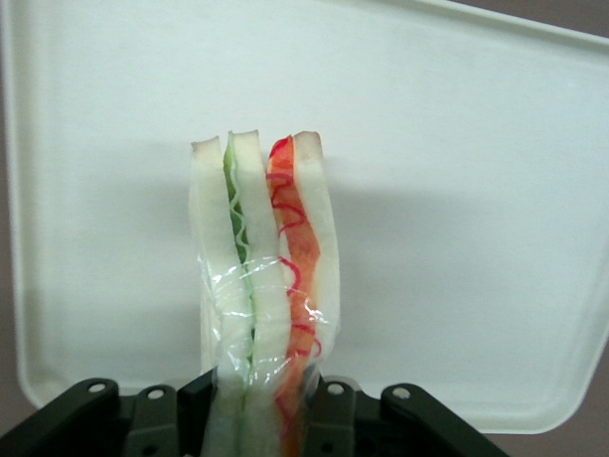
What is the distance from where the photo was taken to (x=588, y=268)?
0.27 metres

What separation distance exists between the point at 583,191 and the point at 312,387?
0.778ft

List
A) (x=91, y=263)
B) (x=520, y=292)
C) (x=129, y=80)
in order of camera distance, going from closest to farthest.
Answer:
(x=129, y=80) < (x=91, y=263) < (x=520, y=292)

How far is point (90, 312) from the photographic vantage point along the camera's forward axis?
0.724ft

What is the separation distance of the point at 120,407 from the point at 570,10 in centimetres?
28.5

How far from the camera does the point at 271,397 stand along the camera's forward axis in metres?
0.10

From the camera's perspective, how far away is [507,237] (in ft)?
0.82

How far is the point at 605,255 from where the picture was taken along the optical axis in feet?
0.87

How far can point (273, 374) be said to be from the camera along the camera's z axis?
10.6cm

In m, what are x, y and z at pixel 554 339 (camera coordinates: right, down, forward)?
(0.184, 0.082, 0.279)

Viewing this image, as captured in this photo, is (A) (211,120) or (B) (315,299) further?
(A) (211,120)

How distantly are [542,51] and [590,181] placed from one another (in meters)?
0.09

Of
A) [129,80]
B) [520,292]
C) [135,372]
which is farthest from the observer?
[520,292]

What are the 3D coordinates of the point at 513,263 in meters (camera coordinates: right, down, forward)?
(0.140, 0.024, 0.256)

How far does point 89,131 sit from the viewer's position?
0.644 feet

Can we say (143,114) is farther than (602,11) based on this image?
No

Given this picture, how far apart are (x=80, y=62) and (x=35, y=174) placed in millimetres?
61

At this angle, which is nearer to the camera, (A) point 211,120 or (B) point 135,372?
(A) point 211,120

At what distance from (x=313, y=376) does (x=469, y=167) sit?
6.91 inches

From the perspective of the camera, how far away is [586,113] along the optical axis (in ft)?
0.77

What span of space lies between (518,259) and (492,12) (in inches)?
5.97

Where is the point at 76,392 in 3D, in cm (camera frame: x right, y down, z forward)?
(-6.0, 4.3, 10.0)

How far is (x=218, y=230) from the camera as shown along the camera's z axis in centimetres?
11.4
